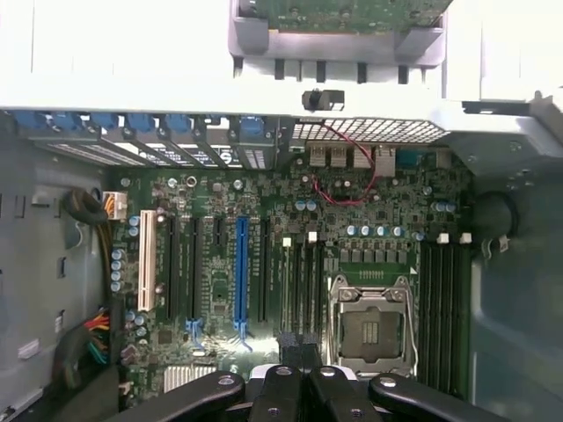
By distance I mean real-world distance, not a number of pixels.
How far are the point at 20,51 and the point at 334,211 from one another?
0.328m

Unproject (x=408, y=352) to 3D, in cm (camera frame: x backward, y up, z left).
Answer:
(-30.9, -12.3, -11.5)

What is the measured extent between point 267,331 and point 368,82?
0.253m

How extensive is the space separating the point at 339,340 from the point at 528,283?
153mm

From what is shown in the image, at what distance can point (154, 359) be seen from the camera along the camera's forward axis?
0.306 m

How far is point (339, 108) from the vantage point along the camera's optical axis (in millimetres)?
162

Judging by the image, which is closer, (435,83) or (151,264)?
(151,264)

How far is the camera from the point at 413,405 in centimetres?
8.3

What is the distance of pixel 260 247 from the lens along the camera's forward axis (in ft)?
1.003

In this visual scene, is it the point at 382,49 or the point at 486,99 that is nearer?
the point at 486,99

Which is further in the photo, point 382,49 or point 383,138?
point 382,49

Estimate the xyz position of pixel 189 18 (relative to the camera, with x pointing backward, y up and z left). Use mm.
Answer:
(-326, 187, 87)

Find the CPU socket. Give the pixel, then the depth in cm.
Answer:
(369, 324), 30.8 cm

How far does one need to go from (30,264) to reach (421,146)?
0.295 metres

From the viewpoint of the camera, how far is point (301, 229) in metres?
0.310

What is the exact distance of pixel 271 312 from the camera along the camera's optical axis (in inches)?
12.14

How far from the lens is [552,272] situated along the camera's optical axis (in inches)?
8.77

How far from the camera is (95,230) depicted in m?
0.293
